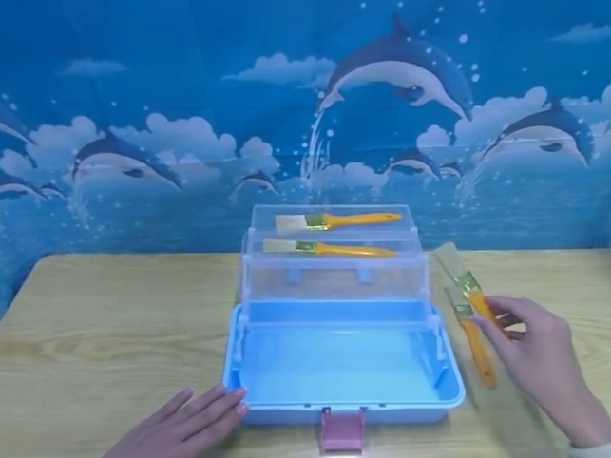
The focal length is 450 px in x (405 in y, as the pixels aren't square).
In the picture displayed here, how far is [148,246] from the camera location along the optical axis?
2.469 ft

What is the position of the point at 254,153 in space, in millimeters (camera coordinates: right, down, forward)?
(-73, -118, 633)

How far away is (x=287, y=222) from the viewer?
2.141ft

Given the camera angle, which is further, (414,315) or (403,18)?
(414,315)

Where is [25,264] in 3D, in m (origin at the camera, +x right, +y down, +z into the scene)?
(-0.453, 0.064, 0.723)

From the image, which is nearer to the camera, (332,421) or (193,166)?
(332,421)

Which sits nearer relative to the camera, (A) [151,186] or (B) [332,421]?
(B) [332,421]

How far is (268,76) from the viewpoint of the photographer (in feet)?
1.802

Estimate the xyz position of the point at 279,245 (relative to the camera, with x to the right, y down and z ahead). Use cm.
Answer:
(-3.5, 2.5, 61.1)

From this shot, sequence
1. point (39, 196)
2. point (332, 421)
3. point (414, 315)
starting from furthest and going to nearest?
point (39, 196) → point (414, 315) → point (332, 421)

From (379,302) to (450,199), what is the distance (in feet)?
0.725

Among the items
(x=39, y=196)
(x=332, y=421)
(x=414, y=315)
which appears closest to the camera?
(x=332, y=421)

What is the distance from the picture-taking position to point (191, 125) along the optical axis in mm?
591

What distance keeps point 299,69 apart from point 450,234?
1.280 ft

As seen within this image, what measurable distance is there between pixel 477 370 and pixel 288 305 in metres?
0.266

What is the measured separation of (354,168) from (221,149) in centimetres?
19.2

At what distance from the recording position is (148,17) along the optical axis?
49.6 cm

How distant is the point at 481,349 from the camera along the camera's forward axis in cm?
62.4

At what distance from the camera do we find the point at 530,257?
0.780 meters

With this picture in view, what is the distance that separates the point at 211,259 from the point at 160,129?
0.877ft

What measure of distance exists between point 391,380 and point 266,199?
0.331 m

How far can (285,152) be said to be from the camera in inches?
24.90

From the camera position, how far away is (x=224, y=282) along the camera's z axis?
0.718 metres
